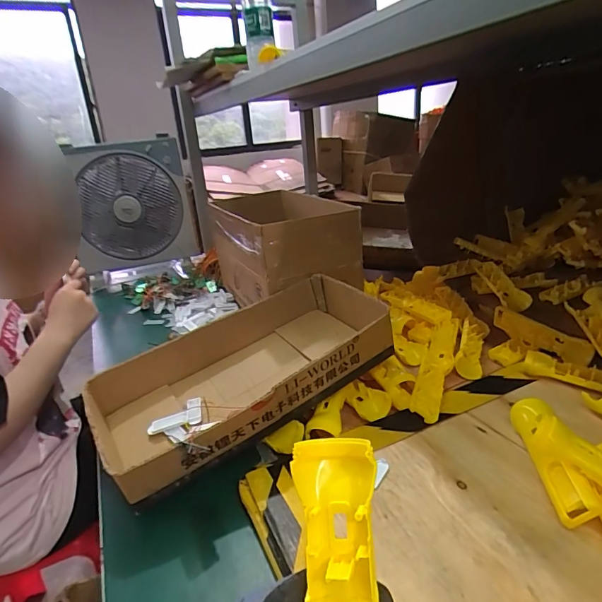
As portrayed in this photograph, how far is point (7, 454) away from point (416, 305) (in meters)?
0.803

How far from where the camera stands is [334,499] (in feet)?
0.856

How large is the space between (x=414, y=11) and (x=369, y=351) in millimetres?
448

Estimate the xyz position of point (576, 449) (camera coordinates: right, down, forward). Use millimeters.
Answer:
(288, 156, 434)

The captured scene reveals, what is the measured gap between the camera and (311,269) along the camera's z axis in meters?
0.767

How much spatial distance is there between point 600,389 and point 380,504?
1.275 feet

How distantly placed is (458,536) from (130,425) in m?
0.455

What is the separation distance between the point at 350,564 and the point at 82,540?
83.4cm

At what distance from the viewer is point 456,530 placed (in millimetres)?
424

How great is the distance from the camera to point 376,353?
61.3 centimetres

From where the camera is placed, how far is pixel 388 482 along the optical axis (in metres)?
0.485

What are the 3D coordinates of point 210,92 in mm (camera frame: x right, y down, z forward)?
(-265, -607, 1208)

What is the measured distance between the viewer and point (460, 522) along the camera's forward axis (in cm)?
43.2

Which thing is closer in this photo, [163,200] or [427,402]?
[427,402]

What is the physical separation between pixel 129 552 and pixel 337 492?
1.014ft

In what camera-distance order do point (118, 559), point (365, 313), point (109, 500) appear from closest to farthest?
1. point (118, 559)
2. point (109, 500)
3. point (365, 313)

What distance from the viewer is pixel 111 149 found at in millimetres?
1216

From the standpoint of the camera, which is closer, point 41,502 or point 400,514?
point 400,514

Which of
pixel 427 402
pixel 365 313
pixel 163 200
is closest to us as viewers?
pixel 427 402

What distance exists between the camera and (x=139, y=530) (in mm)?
464

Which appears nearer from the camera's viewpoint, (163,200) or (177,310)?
(177,310)

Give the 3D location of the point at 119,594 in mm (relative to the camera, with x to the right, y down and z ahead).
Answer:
(-177, 287, 404)

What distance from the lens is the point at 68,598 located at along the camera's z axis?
58.6 cm
